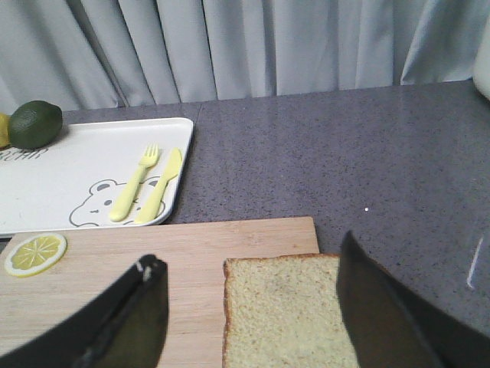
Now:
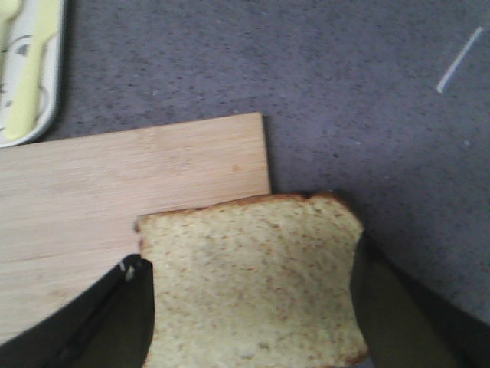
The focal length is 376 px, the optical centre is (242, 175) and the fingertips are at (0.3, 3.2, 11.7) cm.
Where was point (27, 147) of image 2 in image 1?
[150, 227]
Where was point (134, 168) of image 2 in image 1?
[222, 241]
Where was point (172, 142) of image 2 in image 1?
[249, 229]
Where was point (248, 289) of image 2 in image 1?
[307, 308]
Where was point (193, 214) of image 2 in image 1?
[266, 260]
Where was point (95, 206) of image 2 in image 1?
[193, 261]
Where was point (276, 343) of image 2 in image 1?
[331, 346]
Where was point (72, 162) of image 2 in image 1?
[179, 236]
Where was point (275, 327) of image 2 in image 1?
[329, 336]
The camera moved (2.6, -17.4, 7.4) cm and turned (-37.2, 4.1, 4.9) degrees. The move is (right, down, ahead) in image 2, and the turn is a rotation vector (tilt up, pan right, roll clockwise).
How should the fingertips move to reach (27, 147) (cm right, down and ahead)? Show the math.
In image 1: (150, 227)
Lens distortion: small
Without the rotation = (150, 227) rotated by (37.2, -4.1, -4.9) degrees = (100, -27)
Disparity in y = -27 - 147 = -174 px
Pixels from centre = -27 - 175 = -202 px
Depth = (focal length × move down - pixels from centre × move ahead) / disparity = (376 × (-17.4) - (-202) × 7.4) / (-174) = (-6542.4 - (-1494.8)) / (-174) = -5047.6 / (-174) = 29.0 cm
Right of the camera ≈ -16.4 cm
Down from the camera ≈ -2.1 cm
Offset = (right, down, depth) - fingertips = (-16.4, -2.1, 29.0) - (0.3, 3.2, 11.7) = (-16.7, -5.3, 17.3) cm
Between the fingers? no
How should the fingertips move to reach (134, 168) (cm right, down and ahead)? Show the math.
In image 1: (222, 241)
Lens distortion: small
Without the rotation = (222, 241) rotated by (37.2, -4.1, -4.9) degrees = (185, -16)
Disparity in y = -16 - 168 = -184 px
Pixels from centre = -16 - 175 = -191 px
Depth = (focal length × move down - pixels from centre × move ahead) / disparity = (376 × (-17.4) - (-191) × 7.4) / (-184) = (-6542.4 - (-1413.4)) / (-184) = -5129 / (-184) = 27.9 cm
Right of the camera = (x - centre x) × depth / focal length = (134 - 242) × 27.9 / 376 = -8.0 cm
Down from the camera = (y - centre y) × depth / focal length = (168 - 175) × 27.9 / 376 = -0.5 cm
Offset = (right, down, depth) - fingertips = (-8.0, -0.5, 27.9) - (0.3, 3.2, 11.7) = (-8.3, -3.7, 16.2) cm
Between the fingers? no
